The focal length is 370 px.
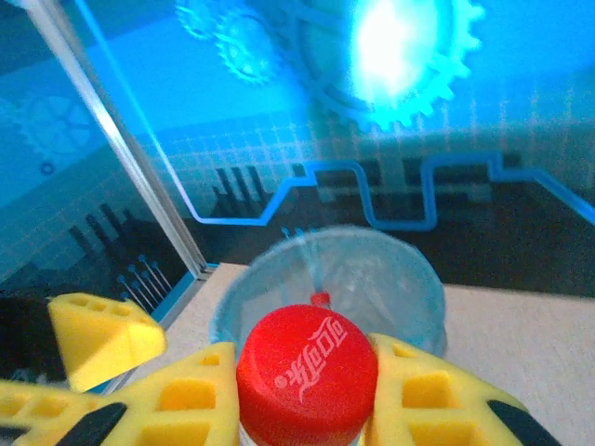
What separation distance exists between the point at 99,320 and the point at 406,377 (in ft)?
0.586

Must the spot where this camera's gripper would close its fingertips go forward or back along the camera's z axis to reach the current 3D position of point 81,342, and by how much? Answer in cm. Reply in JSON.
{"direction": "forward", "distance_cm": 10.3}

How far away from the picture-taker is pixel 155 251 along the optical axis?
3.150ft

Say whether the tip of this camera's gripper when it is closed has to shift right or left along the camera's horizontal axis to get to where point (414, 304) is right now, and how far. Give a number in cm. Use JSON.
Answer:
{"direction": "right", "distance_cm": 14.3}

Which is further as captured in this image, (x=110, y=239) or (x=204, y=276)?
(x=204, y=276)

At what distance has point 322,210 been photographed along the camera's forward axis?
75.8cm

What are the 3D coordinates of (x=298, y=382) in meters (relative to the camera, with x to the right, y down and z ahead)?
(0.000, 0.031, 0.072)

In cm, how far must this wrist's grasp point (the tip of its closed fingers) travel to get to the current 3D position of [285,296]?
44.6

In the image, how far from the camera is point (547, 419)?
50.2cm

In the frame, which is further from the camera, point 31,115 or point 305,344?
point 31,115

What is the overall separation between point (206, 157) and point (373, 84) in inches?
16.02

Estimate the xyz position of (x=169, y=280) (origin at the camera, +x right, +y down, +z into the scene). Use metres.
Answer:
(-0.357, 0.147, 1.002)

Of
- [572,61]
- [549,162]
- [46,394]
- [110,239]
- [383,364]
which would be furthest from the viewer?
[110,239]

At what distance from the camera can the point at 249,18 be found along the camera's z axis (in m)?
0.572

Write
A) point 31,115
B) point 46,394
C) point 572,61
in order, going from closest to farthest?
point 46,394 → point 572,61 → point 31,115

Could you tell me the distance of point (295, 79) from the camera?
605 mm

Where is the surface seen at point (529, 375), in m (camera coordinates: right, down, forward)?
(0.355, 0.230, 0.554)

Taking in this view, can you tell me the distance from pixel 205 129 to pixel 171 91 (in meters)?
0.098

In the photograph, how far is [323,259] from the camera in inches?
20.82

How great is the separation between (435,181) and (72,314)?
56.0 centimetres

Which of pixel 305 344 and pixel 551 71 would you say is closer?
pixel 305 344

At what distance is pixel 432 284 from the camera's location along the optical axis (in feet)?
1.285

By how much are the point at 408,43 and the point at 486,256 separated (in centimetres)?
39.6

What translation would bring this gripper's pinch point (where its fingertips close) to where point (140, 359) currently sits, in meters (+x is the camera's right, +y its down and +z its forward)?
(-0.090, 0.039, 0.109)

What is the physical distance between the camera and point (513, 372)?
22.22 inches

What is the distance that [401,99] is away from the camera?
55.3cm

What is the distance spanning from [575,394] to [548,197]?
28.7 centimetres
